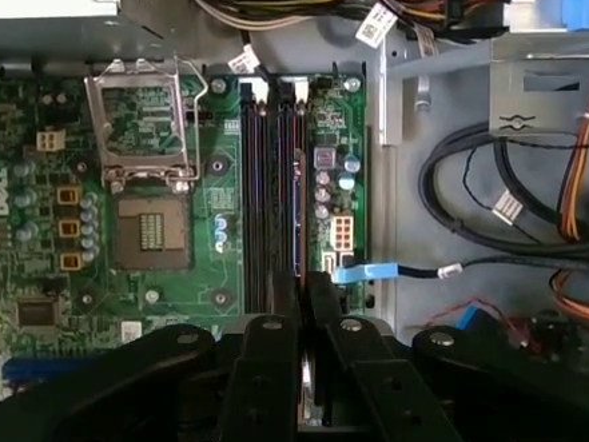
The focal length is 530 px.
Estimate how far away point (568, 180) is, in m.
0.244
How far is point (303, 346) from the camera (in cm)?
12.7
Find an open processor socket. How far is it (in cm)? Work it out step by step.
Position in the image: (151, 225)
Endpoints: (113, 234), (190, 231)
Size in the image = sqrt((190 - 113)^2 + (234 - 231)^2) = 77 px
True size: about 4.2 cm
Distance = focal length * true size / size in the image = 530 * 4.2 / 77 = 28.9 cm
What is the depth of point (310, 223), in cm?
28.9
